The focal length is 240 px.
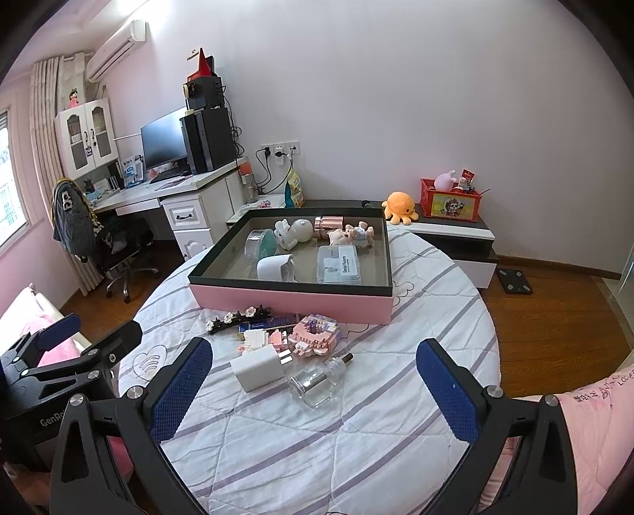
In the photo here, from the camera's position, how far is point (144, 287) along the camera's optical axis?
1602 millimetres

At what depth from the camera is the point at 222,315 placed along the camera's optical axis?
1.079 feet

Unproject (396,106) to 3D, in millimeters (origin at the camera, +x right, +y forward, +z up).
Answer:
(464, 1063, 909)

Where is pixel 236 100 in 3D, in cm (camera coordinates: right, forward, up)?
(-47.6, 120.4, 107.6)

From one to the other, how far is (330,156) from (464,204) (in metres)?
0.814

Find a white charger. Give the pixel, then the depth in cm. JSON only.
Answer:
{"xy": [258, 367], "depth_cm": 22.3}

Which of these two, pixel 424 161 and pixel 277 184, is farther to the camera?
pixel 277 184

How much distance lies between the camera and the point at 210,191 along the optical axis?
3.760 ft

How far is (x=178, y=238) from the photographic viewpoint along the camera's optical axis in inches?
49.90

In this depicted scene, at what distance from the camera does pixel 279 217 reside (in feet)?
1.603

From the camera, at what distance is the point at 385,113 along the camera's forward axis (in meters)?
1.103

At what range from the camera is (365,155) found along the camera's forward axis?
128.4cm

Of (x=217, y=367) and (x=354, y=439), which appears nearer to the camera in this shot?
(x=354, y=439)

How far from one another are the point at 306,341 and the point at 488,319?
0.248 meters

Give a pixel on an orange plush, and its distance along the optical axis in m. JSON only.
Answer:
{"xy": [400, 208], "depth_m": 1.127}

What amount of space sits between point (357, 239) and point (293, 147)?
1175 millimetres

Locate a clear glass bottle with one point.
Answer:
[317,380]

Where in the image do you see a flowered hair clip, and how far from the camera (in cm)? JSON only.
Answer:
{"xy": [236, 317], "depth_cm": 29.9}

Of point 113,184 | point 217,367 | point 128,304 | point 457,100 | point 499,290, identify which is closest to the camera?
point 217,367

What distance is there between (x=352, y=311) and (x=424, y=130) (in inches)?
51.41

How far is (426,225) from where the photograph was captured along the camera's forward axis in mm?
1118
